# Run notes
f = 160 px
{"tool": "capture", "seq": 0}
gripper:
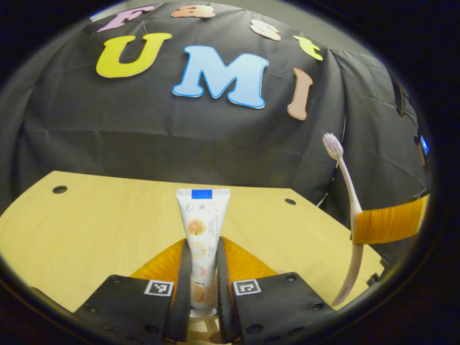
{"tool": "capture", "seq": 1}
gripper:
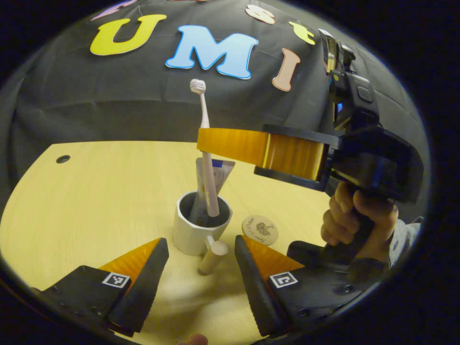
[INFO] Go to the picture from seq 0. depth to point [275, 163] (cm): 72.1
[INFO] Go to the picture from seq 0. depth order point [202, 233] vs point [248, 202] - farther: point [248, 202]
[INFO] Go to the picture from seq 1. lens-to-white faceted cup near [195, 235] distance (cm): 19.6
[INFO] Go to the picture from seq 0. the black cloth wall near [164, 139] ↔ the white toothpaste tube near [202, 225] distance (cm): 51.5
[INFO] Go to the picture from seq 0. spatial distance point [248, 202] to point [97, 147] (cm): 65.2
